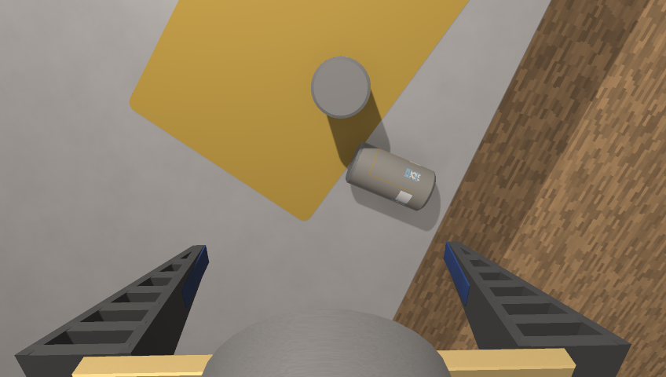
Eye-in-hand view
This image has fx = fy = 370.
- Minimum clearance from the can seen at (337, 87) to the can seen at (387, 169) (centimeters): 4.9 cm
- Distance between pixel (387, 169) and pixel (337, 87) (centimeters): 14.2 cm
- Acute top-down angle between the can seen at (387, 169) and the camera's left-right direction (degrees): 22°
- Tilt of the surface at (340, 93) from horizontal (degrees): 0°
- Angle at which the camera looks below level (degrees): 73°
